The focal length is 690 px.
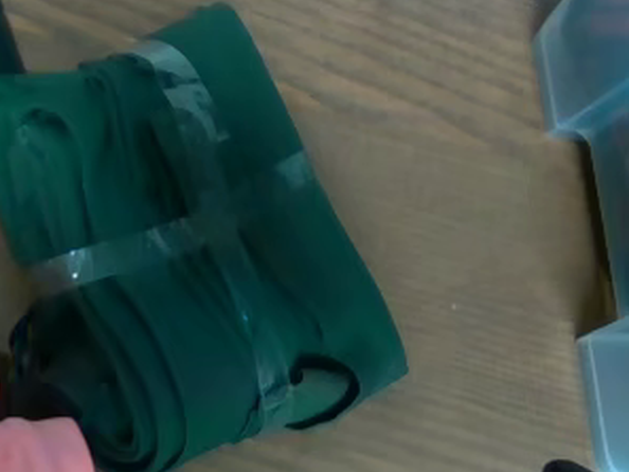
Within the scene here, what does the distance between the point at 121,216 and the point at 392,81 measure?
0.559 ft

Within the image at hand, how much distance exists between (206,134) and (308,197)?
51 mm

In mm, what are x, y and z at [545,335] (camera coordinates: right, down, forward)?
(102, 45, 334)

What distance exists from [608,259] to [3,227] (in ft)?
0.905

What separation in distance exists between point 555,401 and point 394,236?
0.101 metres

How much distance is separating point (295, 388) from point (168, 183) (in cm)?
8.8

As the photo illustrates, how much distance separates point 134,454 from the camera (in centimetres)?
21.5

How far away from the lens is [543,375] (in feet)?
1.072

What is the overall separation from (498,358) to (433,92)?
0.133 m

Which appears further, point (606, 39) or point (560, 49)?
point (560, 49)

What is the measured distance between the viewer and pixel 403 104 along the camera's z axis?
1.152ft

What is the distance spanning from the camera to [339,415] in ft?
0.865

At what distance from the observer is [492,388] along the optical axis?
0.317 metres

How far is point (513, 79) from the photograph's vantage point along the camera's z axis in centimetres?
37.7

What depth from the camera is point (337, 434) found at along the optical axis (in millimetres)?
288

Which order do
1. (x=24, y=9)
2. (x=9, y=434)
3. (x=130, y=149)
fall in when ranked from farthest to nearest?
(x=24, y=9) → (x=130, y=149) → (x=9, y=434)

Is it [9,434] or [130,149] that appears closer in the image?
[9,434]

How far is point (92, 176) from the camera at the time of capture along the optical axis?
0.235 m

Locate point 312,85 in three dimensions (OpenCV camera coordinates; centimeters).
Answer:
(-0.2, -7.2, 33.8)

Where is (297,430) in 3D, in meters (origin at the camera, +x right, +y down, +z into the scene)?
(-0.008, 0.079, 0.282)

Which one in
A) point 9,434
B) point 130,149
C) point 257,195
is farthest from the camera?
point 257,195

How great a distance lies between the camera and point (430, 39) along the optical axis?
369 millimetres

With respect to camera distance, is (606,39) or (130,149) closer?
(130,149)
